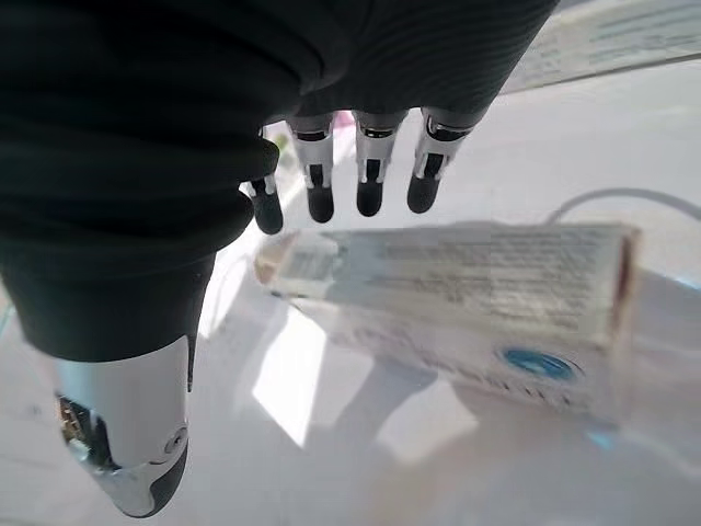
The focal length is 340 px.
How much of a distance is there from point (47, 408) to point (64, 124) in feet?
2.209

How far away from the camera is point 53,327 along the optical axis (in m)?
0.054

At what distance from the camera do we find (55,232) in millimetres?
46

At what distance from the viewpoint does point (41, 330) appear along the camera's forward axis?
0.054 metres

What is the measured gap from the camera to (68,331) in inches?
2.14

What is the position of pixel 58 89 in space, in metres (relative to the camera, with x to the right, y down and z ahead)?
(-0.033, -0.020, 0.039)

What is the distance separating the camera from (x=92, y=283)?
51mm

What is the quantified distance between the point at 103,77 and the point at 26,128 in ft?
0.035

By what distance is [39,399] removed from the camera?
503 mm

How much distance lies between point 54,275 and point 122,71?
0.099 feet

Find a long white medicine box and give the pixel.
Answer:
(460,307)

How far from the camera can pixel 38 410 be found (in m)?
0.505

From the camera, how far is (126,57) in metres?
0.040

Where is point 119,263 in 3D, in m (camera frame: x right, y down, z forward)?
(-0.033, 0.000, 0.050)
